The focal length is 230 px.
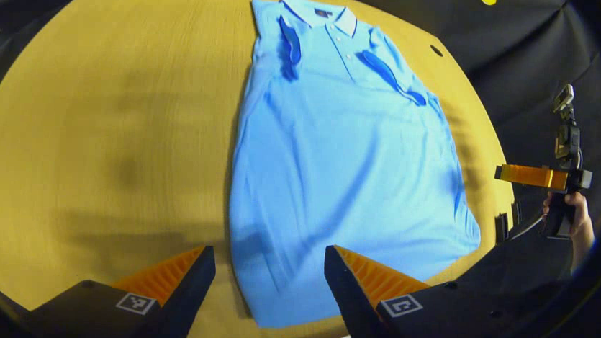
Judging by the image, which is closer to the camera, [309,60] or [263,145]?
[263,145]

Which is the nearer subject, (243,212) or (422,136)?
(243,212)

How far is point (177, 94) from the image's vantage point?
0.680 feet

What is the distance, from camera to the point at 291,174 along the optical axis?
0.738 ft

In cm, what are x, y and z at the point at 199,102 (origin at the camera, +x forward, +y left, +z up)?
(21.5, 10.5, 7.8)

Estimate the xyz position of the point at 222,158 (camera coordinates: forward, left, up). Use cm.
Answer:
(20.7, 7.3, 1.1)

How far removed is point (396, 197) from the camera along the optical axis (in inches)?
10.47

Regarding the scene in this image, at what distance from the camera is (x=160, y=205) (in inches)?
6.72

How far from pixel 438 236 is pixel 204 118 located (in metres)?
0.347

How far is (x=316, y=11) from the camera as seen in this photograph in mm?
346

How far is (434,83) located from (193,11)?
0.512m

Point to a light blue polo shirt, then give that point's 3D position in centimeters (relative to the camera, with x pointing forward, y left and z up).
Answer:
[345,172], at (24.9, -5.0, -0.5)

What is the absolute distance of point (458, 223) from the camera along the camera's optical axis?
11.90 inches

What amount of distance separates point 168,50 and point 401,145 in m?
0.343

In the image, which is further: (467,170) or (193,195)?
(467,170)

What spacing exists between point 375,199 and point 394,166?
6.1 centimetres

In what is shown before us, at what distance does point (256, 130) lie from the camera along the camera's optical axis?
0.226m

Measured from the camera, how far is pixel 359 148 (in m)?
0.268
